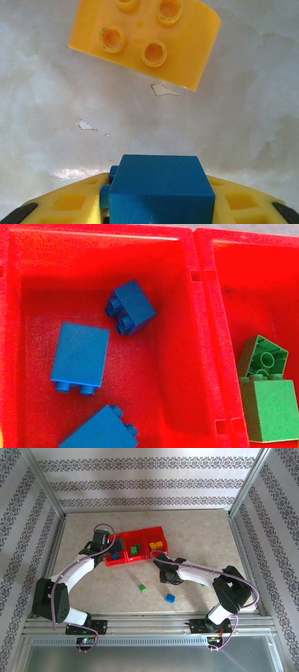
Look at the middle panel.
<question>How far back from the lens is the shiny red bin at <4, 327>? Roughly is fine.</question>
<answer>Approximately 6 inches.</answer>
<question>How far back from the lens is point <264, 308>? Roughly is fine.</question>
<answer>Approximately 11 inches.</answer>
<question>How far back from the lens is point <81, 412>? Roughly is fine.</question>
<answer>Approximately 9 inches.</answer>
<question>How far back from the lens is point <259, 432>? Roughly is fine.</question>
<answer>Approximately 8 inches.</answer>
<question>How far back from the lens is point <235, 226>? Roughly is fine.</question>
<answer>Approximately 12 inches.</answer>
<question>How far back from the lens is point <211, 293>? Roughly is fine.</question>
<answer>Approximately 7 inches.</answer>
